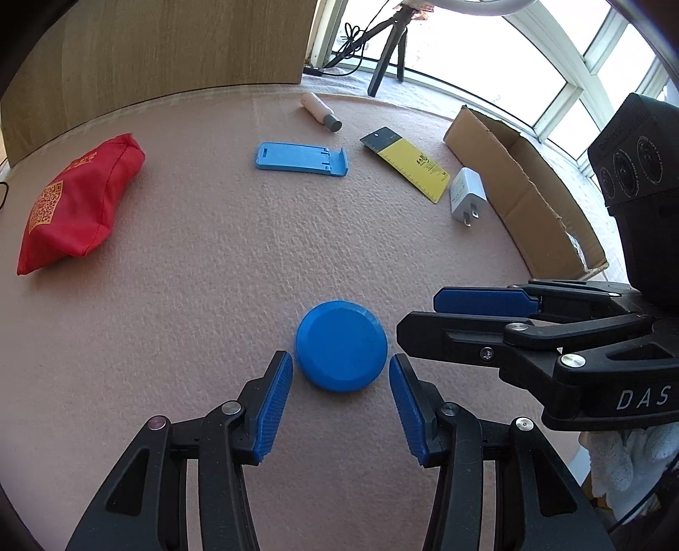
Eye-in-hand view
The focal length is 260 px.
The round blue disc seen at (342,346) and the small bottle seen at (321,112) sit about 243mm from each other.
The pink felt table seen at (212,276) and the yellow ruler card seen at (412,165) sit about 209mm from each other.
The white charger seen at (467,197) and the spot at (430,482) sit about 224mm from each other.
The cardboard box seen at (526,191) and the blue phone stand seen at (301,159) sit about 227mm from each other.
